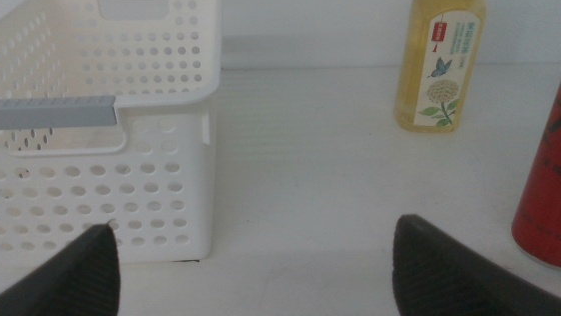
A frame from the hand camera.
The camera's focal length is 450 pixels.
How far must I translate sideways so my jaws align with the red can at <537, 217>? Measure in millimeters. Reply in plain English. With respect to the gripper tips, the lateral displacement of the red can at <537, 217> is 203mm right.
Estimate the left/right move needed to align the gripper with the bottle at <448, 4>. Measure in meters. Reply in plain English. For the fingers to line up with the bottle at <448, 4>, the hand should shift 0.181m right.
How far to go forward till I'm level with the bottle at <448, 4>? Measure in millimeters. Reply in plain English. Depth-wise, along the approach, the bottle at <448, 4> lies in front of the fingers by 321mm.
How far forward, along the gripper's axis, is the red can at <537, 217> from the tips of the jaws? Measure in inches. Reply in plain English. For the fingertips to be even with the red can at <537, 217>, the arm must advance 6.9in.
